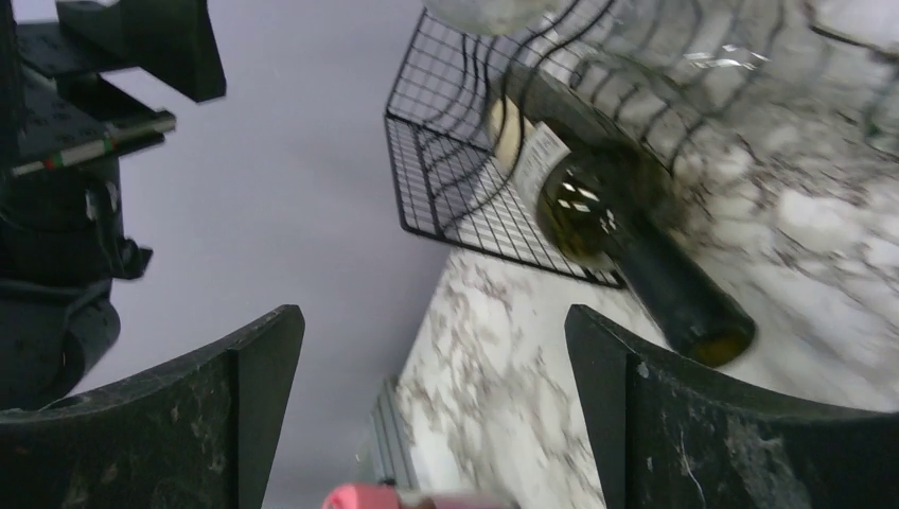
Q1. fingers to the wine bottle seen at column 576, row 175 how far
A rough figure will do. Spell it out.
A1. One hundred thirty-two millimetres.

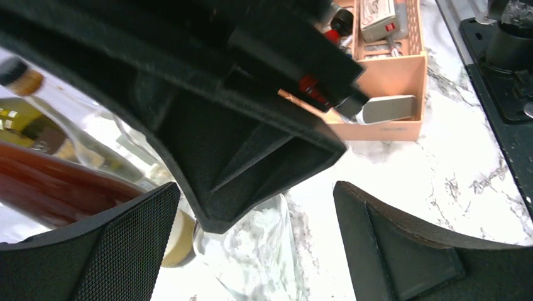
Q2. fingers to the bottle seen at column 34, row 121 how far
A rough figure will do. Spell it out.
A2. Three hundred twenty-three millimetres.

